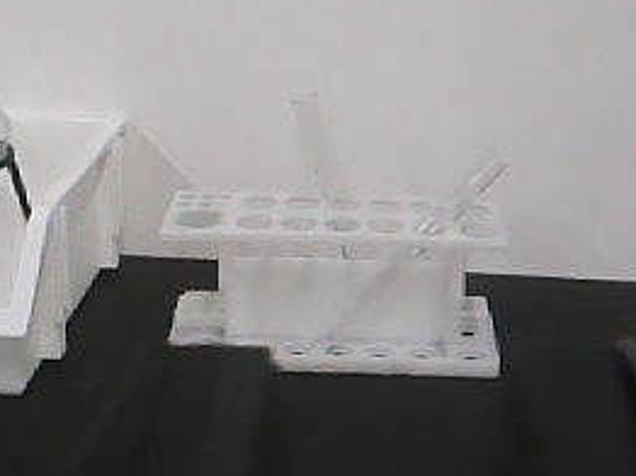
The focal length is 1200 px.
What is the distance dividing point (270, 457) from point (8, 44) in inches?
32.91

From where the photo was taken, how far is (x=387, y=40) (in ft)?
2.833

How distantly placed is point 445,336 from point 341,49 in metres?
0.222

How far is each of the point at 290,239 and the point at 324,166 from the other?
0.533ft

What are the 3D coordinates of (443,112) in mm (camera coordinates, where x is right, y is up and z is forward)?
(92, 92, 881)

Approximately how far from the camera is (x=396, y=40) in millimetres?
863

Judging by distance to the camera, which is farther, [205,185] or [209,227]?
[205,185]

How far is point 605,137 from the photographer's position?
877mm

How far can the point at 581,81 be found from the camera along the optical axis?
862mm

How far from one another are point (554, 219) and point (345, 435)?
275 millimetres

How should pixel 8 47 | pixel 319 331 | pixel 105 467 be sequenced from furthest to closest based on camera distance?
pixel 8 47, pixel 319 331, pixel 105 467

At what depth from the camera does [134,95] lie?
2.949 feet

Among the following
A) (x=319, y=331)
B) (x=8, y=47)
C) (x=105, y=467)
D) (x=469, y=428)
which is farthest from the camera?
(x=8, y=47)

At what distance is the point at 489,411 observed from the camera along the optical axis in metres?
0.746

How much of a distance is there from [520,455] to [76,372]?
2.333 ft

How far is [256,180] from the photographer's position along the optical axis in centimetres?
91.8

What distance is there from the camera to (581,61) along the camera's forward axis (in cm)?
85.6

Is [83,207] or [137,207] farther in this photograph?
[137,207]

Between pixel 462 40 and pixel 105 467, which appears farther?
pixel 462 40

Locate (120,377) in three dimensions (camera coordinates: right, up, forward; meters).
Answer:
(-0.123, -0.086, 0.784)

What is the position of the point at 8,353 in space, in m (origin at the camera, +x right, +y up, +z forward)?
(-0.183, -0.067, 0.745)

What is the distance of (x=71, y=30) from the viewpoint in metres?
0.883

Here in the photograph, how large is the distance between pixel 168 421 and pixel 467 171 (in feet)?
2.651
